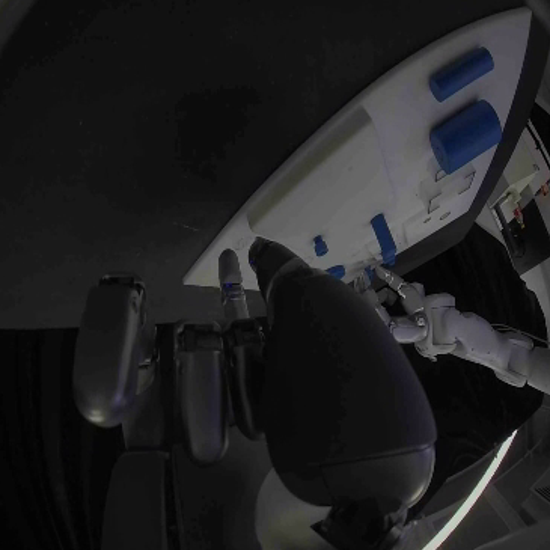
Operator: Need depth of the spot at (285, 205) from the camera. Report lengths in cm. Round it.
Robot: 14 centimeters
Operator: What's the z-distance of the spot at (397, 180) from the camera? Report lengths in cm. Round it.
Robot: 18 centimeters
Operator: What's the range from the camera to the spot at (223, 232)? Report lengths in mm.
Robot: 172 millimeters
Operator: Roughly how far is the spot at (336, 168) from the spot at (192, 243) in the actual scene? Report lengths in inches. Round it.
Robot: 5 inches
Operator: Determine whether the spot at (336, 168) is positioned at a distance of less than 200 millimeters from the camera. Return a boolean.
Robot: true
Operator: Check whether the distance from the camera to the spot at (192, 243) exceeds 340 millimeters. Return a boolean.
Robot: false
